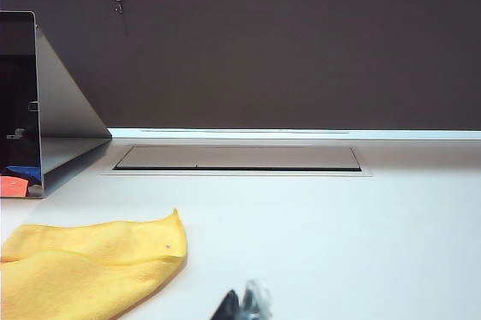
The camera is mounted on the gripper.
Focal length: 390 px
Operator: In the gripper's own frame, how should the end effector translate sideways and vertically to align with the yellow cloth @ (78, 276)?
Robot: Left 6.6 in, down 7.5 in
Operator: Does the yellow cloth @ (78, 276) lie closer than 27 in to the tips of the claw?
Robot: Yes
